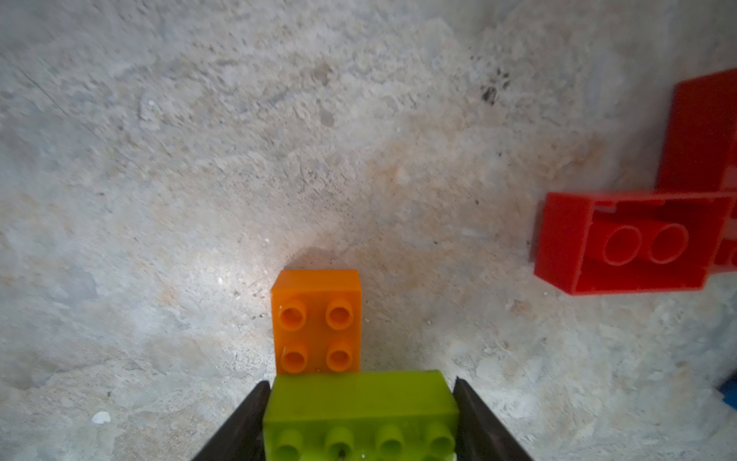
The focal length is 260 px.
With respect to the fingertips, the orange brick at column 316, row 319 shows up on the left side of the frame.
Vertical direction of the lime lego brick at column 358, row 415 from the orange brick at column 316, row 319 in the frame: down
